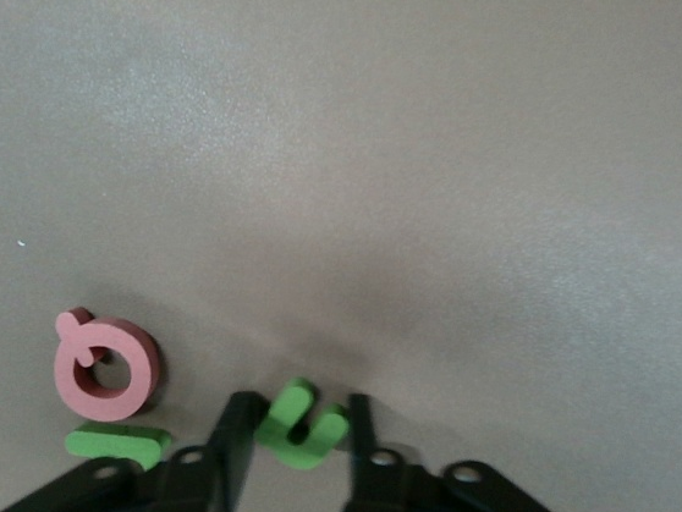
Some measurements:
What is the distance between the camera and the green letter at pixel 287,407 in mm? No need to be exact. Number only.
148
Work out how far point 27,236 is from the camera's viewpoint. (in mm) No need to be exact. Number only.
150
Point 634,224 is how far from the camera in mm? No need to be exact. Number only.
149
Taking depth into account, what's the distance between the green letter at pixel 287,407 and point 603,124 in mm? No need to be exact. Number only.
130
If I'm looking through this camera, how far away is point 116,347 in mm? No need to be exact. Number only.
147
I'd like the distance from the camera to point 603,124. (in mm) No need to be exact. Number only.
145
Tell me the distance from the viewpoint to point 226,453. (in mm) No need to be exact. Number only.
126
